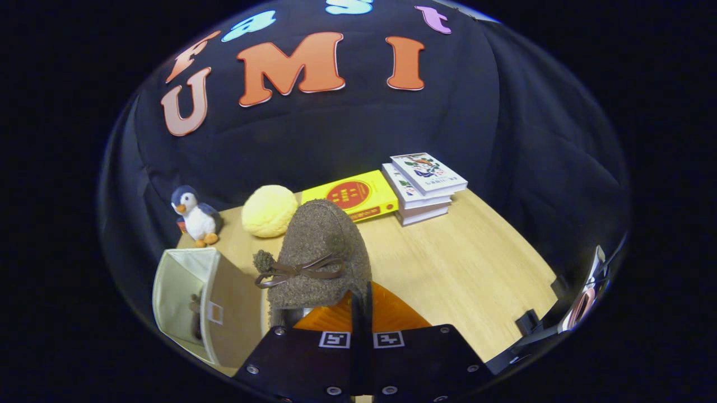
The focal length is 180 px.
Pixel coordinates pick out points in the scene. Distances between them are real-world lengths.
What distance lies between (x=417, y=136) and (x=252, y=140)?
65.8 centimetres

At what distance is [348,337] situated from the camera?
0.203ft

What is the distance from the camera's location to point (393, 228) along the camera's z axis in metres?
0.495

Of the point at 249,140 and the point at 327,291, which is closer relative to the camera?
the point at 327,291

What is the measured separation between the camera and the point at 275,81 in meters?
0.412

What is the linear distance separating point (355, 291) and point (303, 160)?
0.645 meters

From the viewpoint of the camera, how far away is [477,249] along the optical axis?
39.9 centimetres

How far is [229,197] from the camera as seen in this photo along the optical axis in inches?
26.14

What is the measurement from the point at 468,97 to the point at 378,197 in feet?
2.340

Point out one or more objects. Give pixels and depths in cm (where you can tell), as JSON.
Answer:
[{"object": "penguin toy", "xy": [195, 216]}, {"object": "wooden table", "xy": [448, 268], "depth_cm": 36.6}, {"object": "yellow book", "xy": [353, 195], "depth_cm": 51.9}, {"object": "storage box", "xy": [196, 302]}, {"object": "brown fuzzy shoe", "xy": [319, 254]}, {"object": "yellow plush ball", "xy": [270, 211], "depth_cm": 42.0}]

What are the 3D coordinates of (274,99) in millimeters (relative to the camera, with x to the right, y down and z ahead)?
(-304, -427, 463)

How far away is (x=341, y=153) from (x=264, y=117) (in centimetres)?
33.9

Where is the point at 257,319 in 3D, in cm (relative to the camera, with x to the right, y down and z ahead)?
(-20.7, 24.9, 25.0)

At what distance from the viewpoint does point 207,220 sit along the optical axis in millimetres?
425

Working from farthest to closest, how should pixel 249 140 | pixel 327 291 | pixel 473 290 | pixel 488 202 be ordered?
pixel 488 202 → pixel 249 140 → pixel 473 290 → pixel 327 291

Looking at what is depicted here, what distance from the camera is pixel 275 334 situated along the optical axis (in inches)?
2.28

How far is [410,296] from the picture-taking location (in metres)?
0.320

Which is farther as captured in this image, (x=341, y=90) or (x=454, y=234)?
(x=341, y=90)
